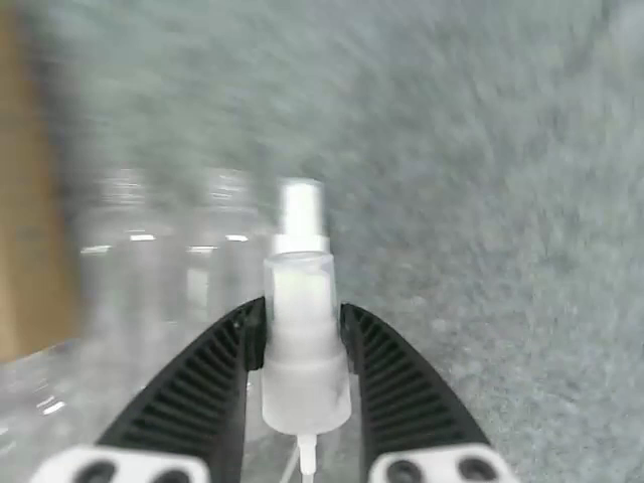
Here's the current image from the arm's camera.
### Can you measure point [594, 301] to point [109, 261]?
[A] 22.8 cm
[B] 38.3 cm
[A] 22.8 cm

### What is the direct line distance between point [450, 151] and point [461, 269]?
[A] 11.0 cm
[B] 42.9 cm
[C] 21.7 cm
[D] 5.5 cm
[D] 5.5 cm

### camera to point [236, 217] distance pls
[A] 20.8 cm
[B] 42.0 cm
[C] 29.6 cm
[A] 20.8 cm

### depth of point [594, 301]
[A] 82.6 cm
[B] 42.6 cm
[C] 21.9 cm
[C] 21.9 cm

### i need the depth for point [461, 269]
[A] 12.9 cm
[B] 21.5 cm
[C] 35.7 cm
[B] 21.5 cm

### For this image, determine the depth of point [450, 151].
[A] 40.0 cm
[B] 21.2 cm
[B] 21.2 cm

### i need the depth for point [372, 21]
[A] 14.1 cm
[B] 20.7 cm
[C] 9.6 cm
[B] 20.7 cm

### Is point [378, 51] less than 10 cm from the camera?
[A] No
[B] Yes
[A] No

